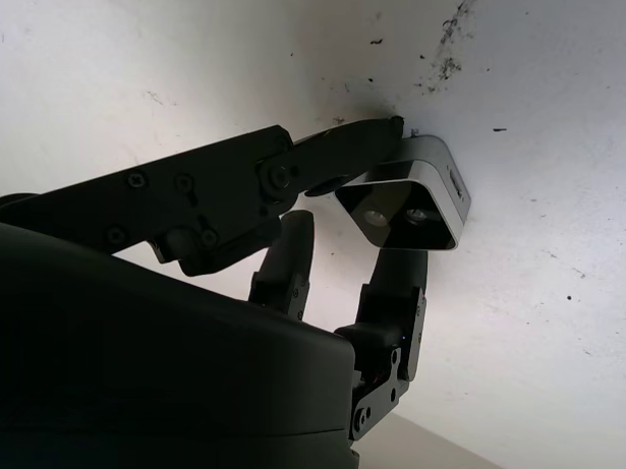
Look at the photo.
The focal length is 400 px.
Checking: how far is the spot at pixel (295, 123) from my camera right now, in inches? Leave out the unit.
7
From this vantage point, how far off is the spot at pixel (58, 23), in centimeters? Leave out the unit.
20
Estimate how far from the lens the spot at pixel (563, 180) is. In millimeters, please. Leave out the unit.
137
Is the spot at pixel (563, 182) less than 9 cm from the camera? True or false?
false
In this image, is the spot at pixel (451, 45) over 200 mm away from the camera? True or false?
false
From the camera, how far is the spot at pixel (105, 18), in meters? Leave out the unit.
0.18
